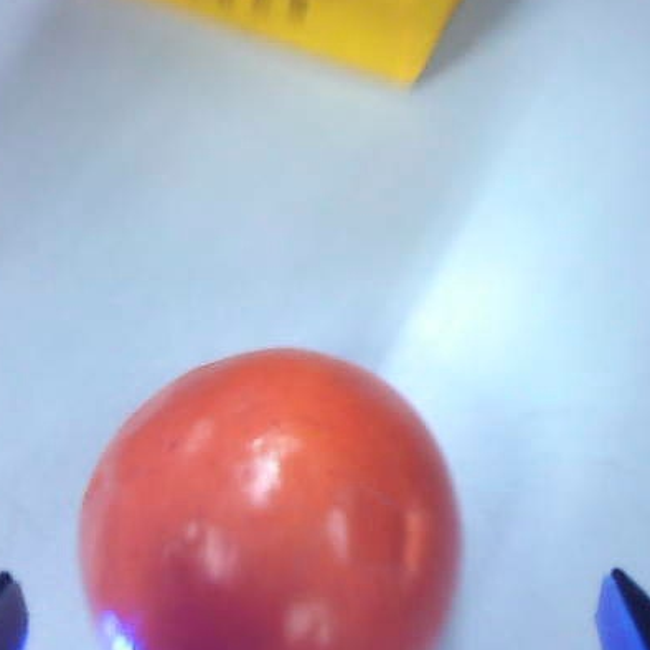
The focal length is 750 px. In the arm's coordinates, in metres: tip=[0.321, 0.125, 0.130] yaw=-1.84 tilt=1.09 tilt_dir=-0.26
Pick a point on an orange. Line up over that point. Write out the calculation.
Orange: pixel (271, 525)
Going straight down, the gripper lands at: (338, 629)
Offset right in the picture ≈ -0.012 m
Offset up in the picture ≈ 0.016 m
Picture right, in the arm's axes = (cos(yaw), sin(yaw)) = (cos(-1.84), sin(-1.84)) = (-0.266, -0.964)
Picture up, in the arm's axes = (-sin(yaw), cos(yaw)) = (0.964, -0.266)
Move = offset right × picture right + offset up × picture up = -0.012 × (-0.266, -0.964) + 0.016 × (0.964, -0.266) = (0.019, 0.007) m
Goal = tip + move = (0.321, 0.125) + (0.019, 0.007) = (0.340, 0.132) m
Distance to move = √(0.019² + 0.007²) = 0.02025 m
Lined up before the move (within 0.02 m)? 0.02025 ≥ 0.02, so no
